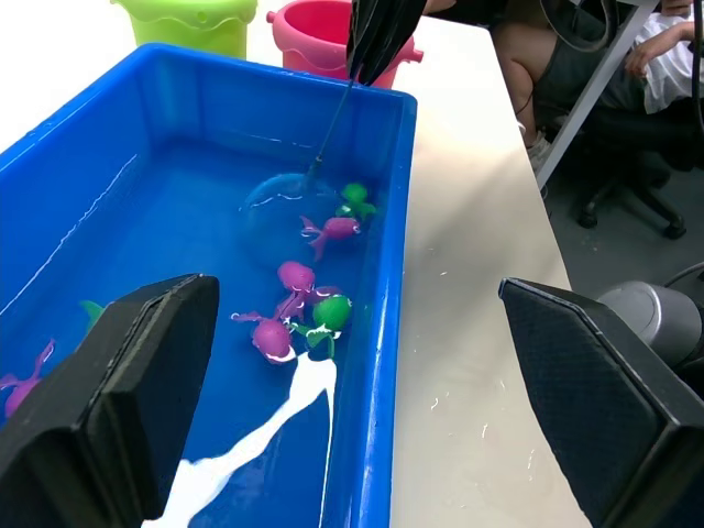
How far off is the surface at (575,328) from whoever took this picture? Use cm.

Around 7.1cm.

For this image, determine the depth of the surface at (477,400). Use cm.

Around 23.6cm.

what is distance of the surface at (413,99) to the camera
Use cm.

Around 29.4cm.

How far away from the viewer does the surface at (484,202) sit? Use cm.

Around 36.9cm.

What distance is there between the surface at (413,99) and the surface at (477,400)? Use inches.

Around 7.8in.

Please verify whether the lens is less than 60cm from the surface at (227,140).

Yes.

